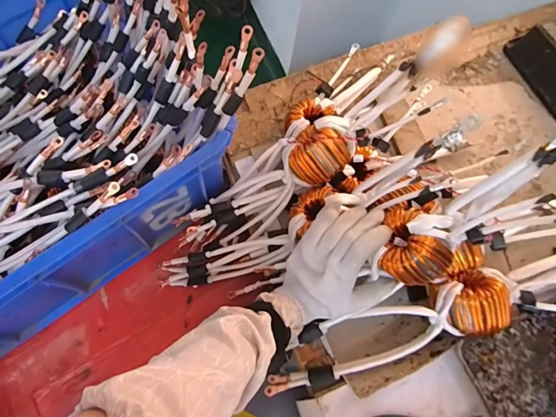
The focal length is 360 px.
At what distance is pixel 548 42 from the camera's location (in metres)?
0.658

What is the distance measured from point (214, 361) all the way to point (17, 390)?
395 millimetres

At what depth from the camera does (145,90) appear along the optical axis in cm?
49.5

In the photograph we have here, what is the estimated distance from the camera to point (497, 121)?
0.668m

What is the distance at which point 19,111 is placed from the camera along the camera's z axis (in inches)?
19.40

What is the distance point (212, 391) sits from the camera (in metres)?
0.295

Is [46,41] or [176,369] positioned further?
[46,41]

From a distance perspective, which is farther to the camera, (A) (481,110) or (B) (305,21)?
(B) (305,21)

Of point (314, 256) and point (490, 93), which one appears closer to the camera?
point (314, 256)

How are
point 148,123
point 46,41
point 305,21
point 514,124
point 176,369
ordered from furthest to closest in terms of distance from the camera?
point 305,21 > point 514,124 > point 46,41 > point 148,123 > point 176,369

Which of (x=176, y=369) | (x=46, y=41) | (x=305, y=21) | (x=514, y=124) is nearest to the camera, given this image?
(x=176, y=369)

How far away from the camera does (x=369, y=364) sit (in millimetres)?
477

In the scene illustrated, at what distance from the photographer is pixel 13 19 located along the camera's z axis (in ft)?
1.689

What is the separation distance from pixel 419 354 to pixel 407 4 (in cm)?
115.1

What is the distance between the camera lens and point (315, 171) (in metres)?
0.499

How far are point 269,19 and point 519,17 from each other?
3.275ft

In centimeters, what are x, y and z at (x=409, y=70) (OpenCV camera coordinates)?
(16.7, -17.9, 49.0)

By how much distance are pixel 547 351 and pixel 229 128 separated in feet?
1.670

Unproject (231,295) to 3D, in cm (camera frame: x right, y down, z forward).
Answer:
(-7.4, 13.4, 55.4)

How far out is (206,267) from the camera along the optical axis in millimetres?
524

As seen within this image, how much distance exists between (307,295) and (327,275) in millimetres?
39

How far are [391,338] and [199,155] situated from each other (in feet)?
1.184

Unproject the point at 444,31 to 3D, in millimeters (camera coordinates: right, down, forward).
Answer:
(274, -298, 642)
